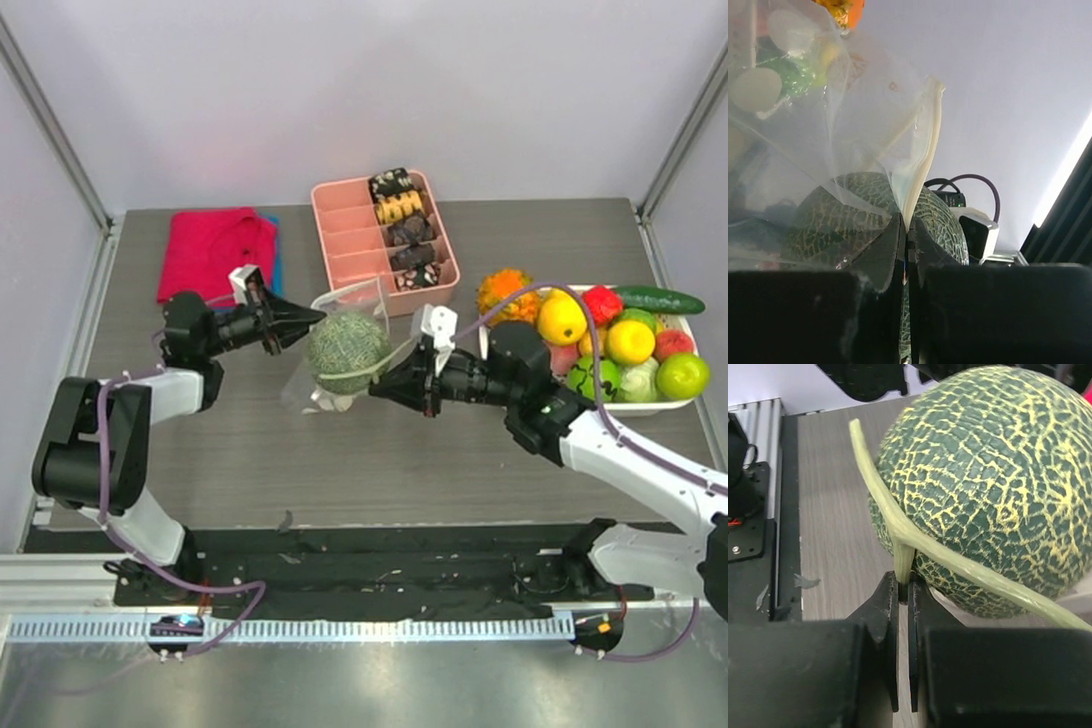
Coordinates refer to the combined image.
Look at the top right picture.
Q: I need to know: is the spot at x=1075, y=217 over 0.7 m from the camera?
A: Yes.
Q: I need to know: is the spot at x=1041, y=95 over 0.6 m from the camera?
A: Yes.
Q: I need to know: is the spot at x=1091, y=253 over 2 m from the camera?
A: No.
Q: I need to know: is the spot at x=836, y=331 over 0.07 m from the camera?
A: No.
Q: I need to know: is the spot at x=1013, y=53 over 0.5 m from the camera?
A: Yes.
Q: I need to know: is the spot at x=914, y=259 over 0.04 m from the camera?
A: Yes.
